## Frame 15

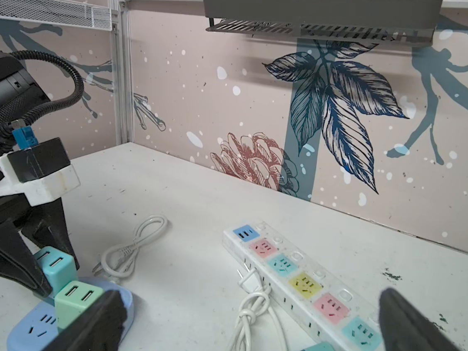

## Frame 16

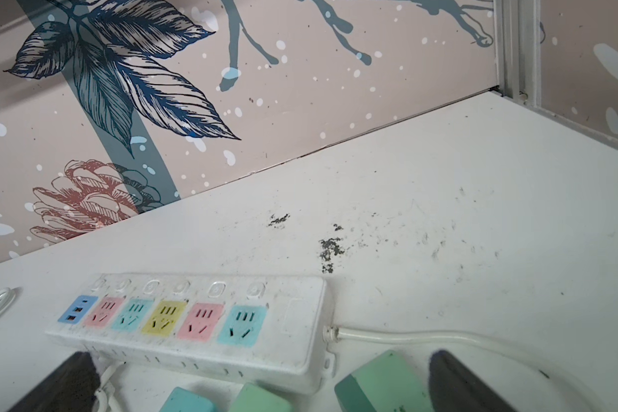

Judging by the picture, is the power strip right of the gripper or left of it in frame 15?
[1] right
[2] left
[1]
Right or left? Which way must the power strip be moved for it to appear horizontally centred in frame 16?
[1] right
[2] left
[1]
